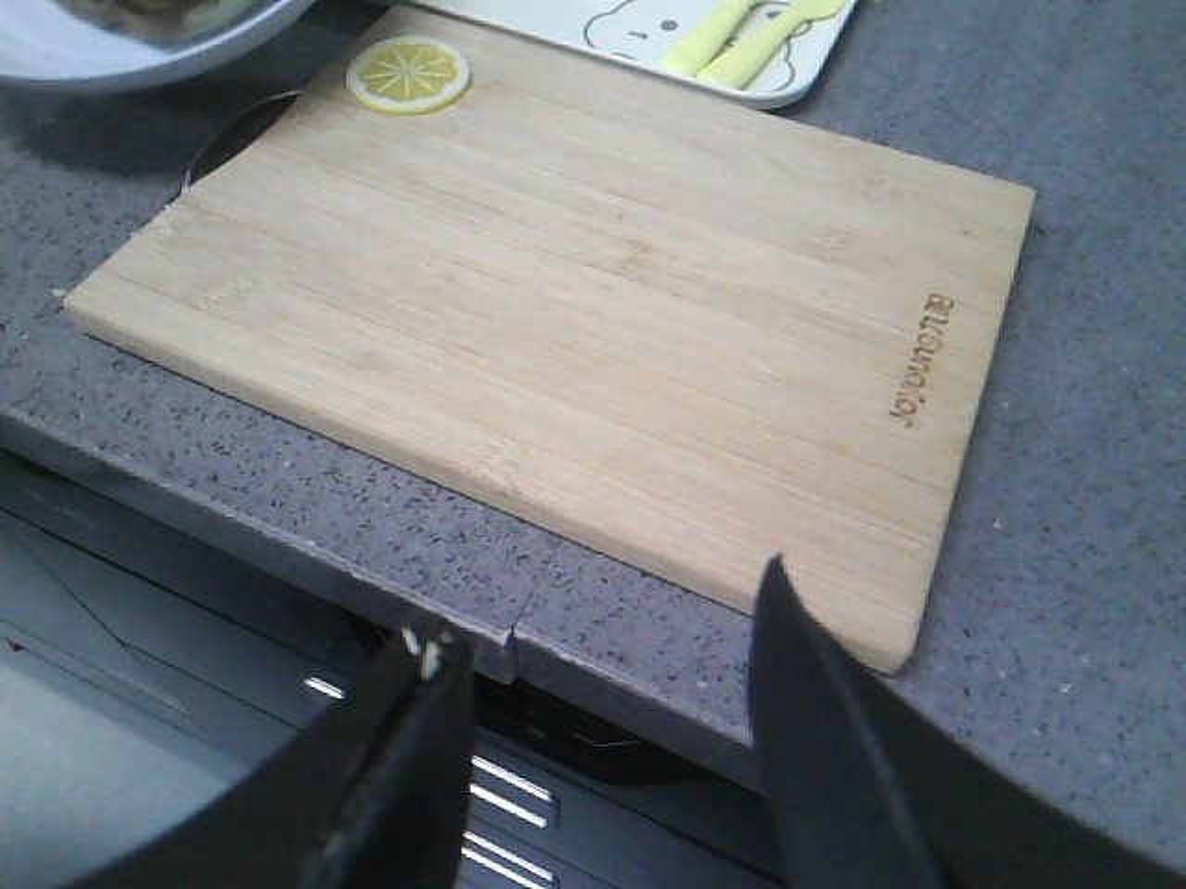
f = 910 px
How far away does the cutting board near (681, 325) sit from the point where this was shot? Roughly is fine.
0.35 metres.
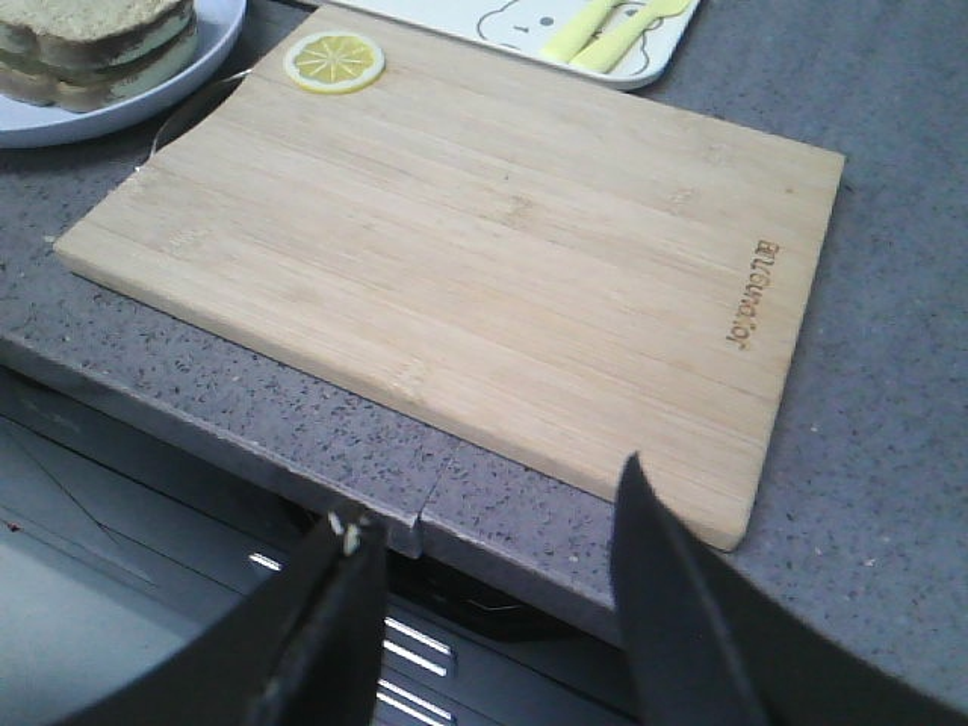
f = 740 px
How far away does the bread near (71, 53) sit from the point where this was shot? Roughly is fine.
0.39 metres.
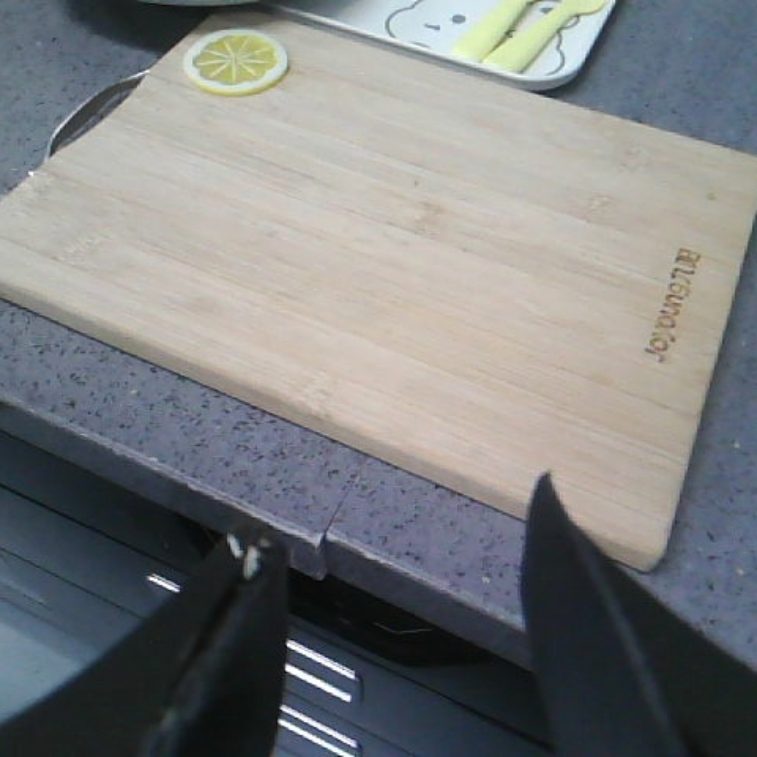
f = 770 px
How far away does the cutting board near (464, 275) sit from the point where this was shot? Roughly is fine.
0.35 metres.
